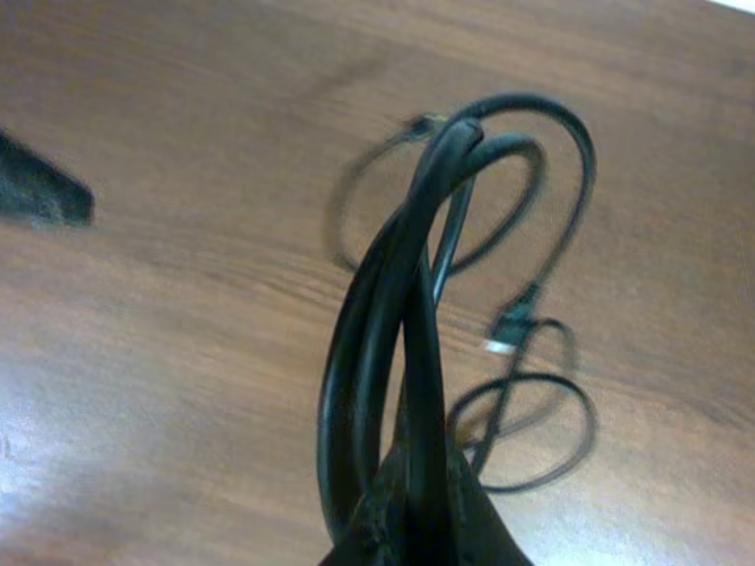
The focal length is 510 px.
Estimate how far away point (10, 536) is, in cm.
40.2
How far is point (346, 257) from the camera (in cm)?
46.0
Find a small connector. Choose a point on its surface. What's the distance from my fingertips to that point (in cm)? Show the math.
Where the fingertips would meet: at (428, 469), depth ≈ 9.5 cm
Small connector: at (513, 324), depth ≈ 45.7 cm
Forward = object depth − fingertip depth = 45.7 − 9.5 = 36.2 cm
Right of the fingertips ≈ 7.5 cm
Down from the fingertips ≈ 0.4 cm
Distance = √(forward² + right² + down²) = √(36.2² + 7.5² + 0.4²) = 37.0 cm
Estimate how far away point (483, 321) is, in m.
0.456
